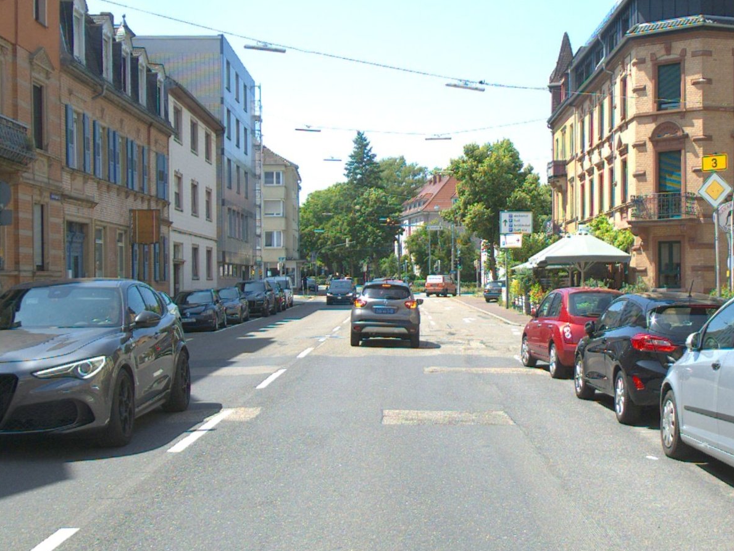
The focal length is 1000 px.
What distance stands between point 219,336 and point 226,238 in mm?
26836

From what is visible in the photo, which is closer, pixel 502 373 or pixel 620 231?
pixel 502 373

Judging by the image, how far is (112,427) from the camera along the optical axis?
10155mm

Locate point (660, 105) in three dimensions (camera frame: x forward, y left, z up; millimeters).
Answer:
(40091, -11974, 6571)

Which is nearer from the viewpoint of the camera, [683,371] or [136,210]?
[683,371]

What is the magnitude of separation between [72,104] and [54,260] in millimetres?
5040

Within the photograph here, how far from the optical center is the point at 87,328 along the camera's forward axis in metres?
10.5

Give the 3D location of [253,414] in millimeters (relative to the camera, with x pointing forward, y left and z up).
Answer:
(11954, 1350, -1581)

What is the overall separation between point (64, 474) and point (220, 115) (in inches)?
1986

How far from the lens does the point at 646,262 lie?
4018 cm

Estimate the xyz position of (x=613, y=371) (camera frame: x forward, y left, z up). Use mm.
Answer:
(11080, -2779, -1033)

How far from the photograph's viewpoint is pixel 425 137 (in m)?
50.1

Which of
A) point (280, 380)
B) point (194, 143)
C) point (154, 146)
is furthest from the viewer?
point (194, 143)

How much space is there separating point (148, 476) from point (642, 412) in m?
5.75

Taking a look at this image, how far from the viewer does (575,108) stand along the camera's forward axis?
5534cm

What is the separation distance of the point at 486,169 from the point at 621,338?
2729 inches

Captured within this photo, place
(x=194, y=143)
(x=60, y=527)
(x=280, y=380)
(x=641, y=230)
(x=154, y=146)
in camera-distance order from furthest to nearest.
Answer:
(x=194, y=143), (x=154, y=146), (x=641, y=230), (x=280, y=380), (x=60, y=527)

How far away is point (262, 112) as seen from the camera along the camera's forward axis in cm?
7301

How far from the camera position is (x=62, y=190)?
30329 mm

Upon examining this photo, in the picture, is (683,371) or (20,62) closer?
(683,371)

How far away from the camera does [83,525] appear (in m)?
6.41

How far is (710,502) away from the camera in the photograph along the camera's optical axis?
23.3 ft

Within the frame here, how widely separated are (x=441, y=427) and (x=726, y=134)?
31.8 m
